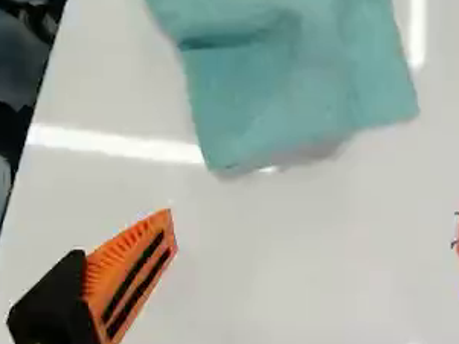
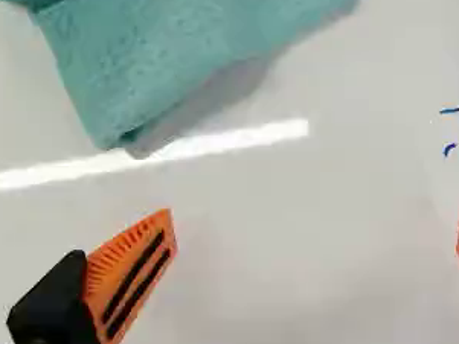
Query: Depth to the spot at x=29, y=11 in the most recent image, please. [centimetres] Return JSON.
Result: {"estimate_cm": 21.4}
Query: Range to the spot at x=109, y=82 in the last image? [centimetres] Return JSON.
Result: {"estimate_cm": 19.7}
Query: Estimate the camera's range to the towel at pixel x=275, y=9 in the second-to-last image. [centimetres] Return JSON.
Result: {"estimate_cm": 23.1}
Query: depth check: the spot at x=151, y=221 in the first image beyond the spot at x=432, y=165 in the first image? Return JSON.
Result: {"estimate": false}
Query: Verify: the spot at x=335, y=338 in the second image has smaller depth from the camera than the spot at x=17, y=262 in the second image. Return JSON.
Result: {"estimate": true}
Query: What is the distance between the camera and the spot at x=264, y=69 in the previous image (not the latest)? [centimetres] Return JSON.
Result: {"estimate_cm": 23.8}
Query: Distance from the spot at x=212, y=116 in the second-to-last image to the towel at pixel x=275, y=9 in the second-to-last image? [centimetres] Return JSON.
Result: {"estimate_cm": 8.1}
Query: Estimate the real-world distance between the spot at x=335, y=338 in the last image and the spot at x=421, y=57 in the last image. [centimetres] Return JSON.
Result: {"estimate_cm": 15.6}
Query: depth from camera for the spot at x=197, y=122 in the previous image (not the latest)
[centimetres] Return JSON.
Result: {"estimate_cm": 24.7}
